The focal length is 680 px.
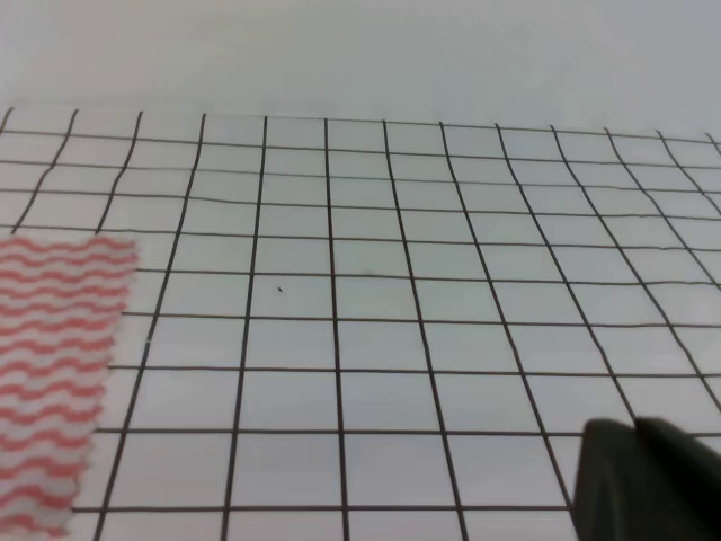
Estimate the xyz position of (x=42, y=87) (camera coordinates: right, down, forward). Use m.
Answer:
(-0.252, -0.167, 0.569)

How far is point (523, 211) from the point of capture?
533 millimetres

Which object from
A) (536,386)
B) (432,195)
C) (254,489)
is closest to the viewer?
(254,489)

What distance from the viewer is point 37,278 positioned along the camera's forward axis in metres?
0.397

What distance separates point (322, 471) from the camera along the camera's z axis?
1.040ft

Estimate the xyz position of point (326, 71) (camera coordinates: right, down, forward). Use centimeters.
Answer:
(-1.9, -18.7, 58.7)

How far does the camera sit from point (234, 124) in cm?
58.1

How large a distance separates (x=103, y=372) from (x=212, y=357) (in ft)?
0.178

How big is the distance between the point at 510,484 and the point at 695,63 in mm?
476

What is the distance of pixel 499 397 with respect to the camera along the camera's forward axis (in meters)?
0.371

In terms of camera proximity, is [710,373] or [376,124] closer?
[710,373]

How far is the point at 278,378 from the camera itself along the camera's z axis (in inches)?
14.13

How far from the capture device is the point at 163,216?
18.10 inches

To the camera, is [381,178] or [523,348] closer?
[523,348]

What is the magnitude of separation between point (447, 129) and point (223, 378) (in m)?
0.370

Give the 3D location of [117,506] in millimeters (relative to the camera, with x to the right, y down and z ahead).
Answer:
(-97, 91, 291)

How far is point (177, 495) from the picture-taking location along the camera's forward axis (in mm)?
296

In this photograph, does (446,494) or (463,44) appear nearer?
(446,494)

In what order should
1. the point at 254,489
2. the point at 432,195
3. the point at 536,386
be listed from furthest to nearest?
the point at 432,195 → the point at 536,386 → the point at 254,489

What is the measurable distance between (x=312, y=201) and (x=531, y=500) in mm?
270

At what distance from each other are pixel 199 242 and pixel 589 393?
253mm

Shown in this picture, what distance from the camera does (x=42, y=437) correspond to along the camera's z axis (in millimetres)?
310

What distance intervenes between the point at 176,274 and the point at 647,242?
345 mm
